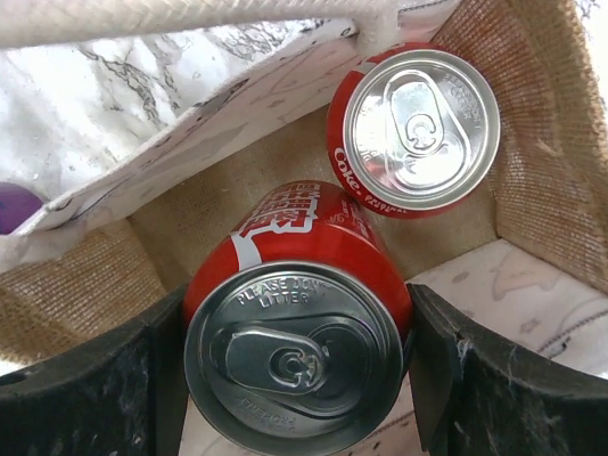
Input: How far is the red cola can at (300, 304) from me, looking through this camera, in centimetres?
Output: Estimated at 10.8 centimetres.
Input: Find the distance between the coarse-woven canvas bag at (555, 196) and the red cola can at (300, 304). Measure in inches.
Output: It comes to 4.8 inches.
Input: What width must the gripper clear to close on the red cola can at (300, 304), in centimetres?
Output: It measures about 6.4 centimetres.
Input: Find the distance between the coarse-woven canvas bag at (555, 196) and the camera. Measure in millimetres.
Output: The depth is 174 millimetres.
